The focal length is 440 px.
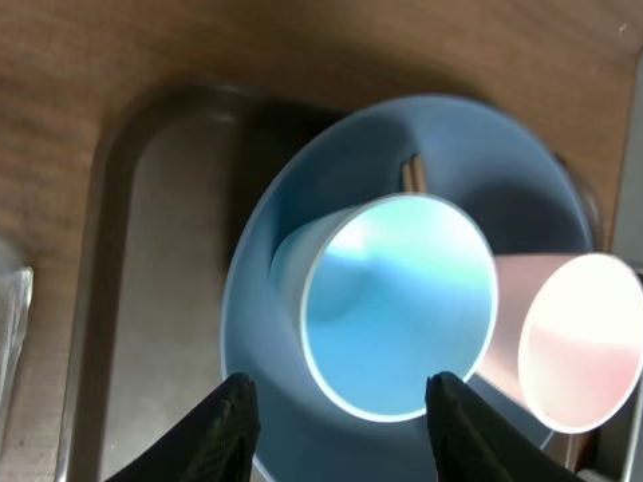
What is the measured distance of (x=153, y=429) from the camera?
204 millimetres

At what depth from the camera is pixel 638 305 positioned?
0.623 feet

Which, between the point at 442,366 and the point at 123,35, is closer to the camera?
the point at 442,366

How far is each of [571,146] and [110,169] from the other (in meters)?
0.28

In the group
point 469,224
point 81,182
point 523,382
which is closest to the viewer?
point 469,224

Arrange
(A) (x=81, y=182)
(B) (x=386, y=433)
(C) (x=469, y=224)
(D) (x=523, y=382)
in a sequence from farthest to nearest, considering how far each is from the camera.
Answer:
(B) (x=386, y=433) > (A) (x=81, y=182) > (D) (x=523, y=382) > (C) (x=469, y=224)

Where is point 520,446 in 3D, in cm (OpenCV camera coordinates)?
(2.8, 2.9, 6.1)

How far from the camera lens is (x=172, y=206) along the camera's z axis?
20.1 cm

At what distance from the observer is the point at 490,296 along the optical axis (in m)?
0.16

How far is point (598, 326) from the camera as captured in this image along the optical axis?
7.84 inches

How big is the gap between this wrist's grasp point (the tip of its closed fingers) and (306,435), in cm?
13.4

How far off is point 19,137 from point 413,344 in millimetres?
183

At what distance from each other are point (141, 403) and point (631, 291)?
8.97 inches

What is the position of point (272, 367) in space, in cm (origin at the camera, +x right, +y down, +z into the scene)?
(-2.4, 6.2, 21.5)

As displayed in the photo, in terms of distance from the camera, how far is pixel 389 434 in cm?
24.1

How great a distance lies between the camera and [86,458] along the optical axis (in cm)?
19.5

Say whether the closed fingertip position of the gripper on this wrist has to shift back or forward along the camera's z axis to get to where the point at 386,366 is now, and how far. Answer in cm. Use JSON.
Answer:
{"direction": "forward", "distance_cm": 8.2}

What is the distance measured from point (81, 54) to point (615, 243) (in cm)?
34.8

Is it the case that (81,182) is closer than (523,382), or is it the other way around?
(523,382)

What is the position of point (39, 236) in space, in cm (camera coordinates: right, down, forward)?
(-11.7, -0.2, 18.5)

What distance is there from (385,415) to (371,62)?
179 mm

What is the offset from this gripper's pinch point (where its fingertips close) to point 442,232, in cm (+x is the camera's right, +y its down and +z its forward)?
(4.2, -3.7, 6.3)

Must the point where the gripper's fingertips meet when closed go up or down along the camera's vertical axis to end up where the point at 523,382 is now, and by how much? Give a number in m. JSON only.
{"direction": "down", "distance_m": 0.022}

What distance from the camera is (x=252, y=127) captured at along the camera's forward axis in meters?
0.21

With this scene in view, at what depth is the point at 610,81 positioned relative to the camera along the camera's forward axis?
29.9cm

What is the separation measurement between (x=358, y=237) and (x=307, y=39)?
10.4 centimetres

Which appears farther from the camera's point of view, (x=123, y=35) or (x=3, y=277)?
(x=123, y=35)
